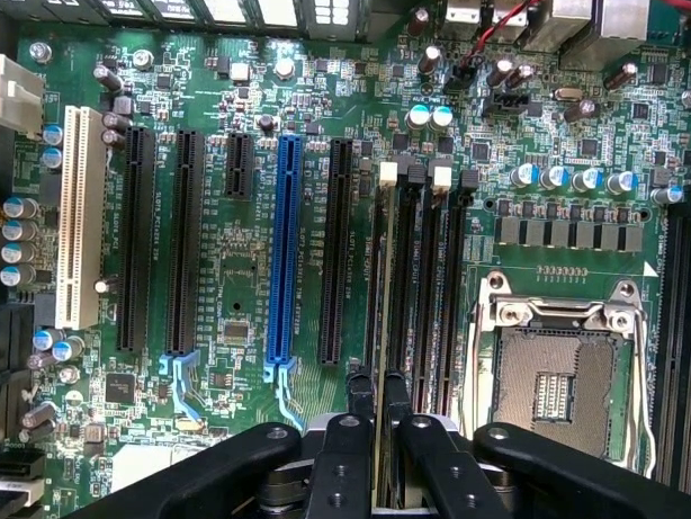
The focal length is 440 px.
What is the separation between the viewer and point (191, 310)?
0.179 meters

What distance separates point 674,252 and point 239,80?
0.638 ft

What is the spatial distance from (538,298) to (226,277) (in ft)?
0.425

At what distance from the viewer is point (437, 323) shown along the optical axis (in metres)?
0.183

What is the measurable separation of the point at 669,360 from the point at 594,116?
0.107 meters

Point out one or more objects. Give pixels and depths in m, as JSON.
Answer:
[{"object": "motherboard", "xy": [223, 259], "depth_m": 0.183}]

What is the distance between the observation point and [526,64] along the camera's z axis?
0.601 feet

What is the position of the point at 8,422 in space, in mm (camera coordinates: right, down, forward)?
(-133, 64, 171)

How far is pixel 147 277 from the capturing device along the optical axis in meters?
0.180

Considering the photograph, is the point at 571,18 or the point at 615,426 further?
the point at 615,426

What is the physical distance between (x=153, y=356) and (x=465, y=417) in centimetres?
13.2

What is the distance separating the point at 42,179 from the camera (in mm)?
177

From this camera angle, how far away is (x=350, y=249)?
18.3cm

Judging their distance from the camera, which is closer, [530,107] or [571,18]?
[571,18]

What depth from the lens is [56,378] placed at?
182 mm

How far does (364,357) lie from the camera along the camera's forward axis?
7.28 inches

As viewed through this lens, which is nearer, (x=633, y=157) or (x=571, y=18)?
(x=571, y=18)

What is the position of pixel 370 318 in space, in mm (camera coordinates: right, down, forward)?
(10, 24, 184)
